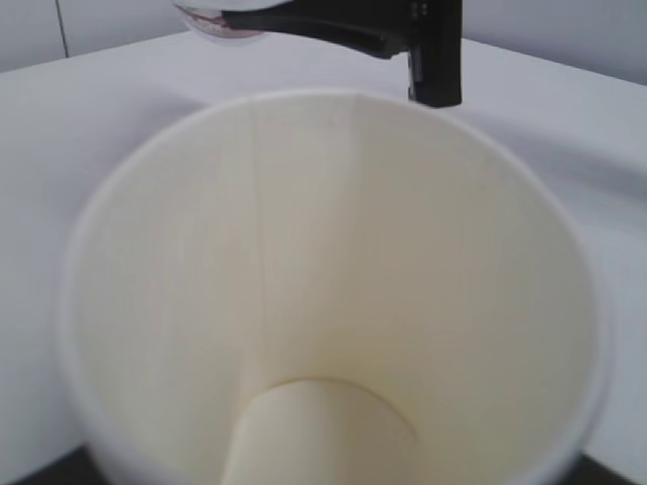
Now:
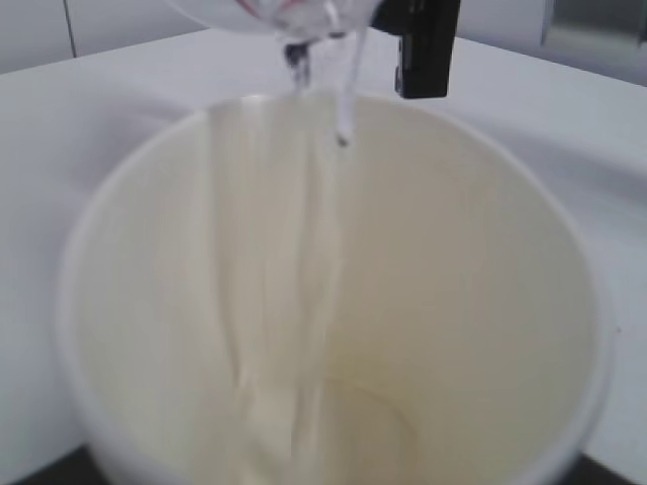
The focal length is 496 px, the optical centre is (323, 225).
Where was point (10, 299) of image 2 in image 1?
[2, 301]
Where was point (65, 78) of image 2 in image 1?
[57, 78]
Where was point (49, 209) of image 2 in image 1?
[41, 210]
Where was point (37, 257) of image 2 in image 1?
[30, 258]
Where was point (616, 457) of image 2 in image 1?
[610, 454]
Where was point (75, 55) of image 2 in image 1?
[67, 54]
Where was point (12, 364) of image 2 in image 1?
[4, 367]
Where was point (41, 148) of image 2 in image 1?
[34, 148]
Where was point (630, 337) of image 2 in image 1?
[624, 334]
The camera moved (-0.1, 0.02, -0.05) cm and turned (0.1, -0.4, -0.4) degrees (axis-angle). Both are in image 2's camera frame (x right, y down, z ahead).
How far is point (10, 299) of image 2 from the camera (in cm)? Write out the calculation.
In image 1: (2, 301)
Lens distortion: small
Without the rotation = (2, 301) rotated by (-0.1, 0.4, 0.4) degrees = (6, 299)
Shift in x = 6 − 10 = -4 px, too small to triangulate
Estimated depth ≈ 18.8 cm
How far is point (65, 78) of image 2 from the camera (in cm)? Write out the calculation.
In image 1: (57, 78)
Lens distortion: small
Without the rotation = (57, 78) rotated by (-0.1, 0.4, 0.4) degrees = (63, 78)
Shift in x = 63 − 65 = -2 px, too small to triangulate
Estimated depth ≈ 37.5 cm
